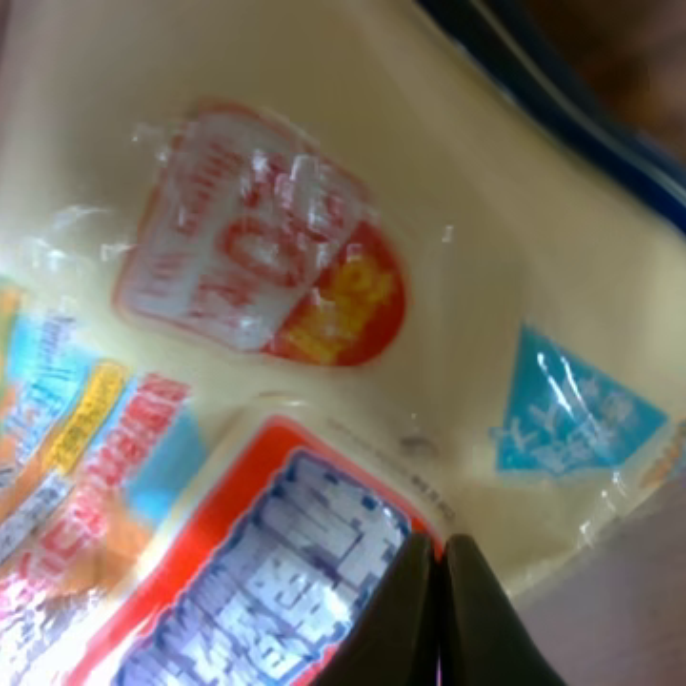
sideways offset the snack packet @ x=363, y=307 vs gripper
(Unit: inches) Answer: left: 0.6
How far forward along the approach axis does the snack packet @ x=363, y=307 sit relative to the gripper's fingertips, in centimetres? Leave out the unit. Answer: 3.9
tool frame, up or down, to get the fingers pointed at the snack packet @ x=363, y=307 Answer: up
